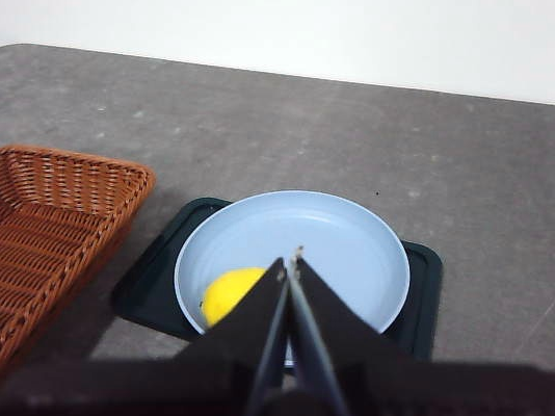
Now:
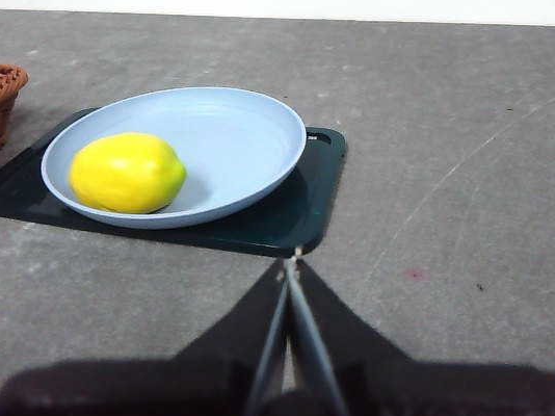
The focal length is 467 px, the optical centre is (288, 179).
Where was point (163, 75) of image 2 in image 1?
[260, 154]
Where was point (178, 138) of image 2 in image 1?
[283, 245]
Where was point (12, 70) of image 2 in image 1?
[142, 173]
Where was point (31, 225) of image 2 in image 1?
[163, 336]
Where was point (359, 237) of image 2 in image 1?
hidden
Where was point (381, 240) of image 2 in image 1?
hidden
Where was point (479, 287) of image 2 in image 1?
out of view
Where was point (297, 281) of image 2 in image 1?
on the gripper
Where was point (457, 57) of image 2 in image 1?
[548, 154]
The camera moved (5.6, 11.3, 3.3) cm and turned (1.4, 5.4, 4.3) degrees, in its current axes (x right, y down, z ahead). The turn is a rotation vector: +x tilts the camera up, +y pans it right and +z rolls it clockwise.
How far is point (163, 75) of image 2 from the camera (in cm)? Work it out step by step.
Same point in image 1: (260, 154)
Lens distortion: small
Without the rotation = (260, 154) rotated by (-1.4, -5.4, -4.3) degrees = (214, 169)
Shift in y = 169 - 75 = 94 px
Pixels from centre = 169 - 179 = -10 px
Depth = (focal length × move down - pixels from centre × move ahead) / shift = (467 × 11.3 - (-10) × 3.3) / 94 = (5277.1 - (-33)) / 94 = 5310.1 / 94 = 56.5 cm
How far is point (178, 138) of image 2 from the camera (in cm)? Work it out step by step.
Same point in image 1: (283, 245)
Lens distortion: small
Without the rotation = (283, 245) rotated by (-1.4, -5.4, -4.3) degrees = (244, 259)
Shift in y = 259 - 138 = 121 px
Pixels from centre = 259 - 179 = 80 px
Depth = (focal length × move down - pixels from centre × move ahead) / shift = (467 × 11.3 - 80 × 3.3) / 121 = (5277.1 - 264) / 121 = 5013.1 / 121 = 41.4 cm
